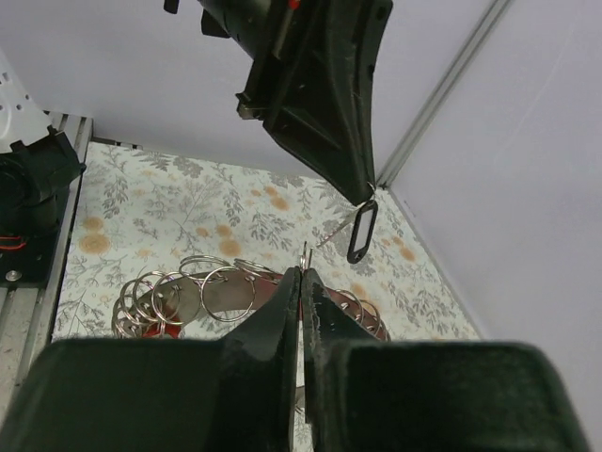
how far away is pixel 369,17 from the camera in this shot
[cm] About 21.1 centimetres.
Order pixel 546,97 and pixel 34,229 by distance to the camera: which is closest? Pixel 34,229, it seems.
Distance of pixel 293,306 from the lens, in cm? Pixel 293,306 sits about 10.4 centimetres away.
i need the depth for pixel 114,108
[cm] That's 72.0 centimetres.
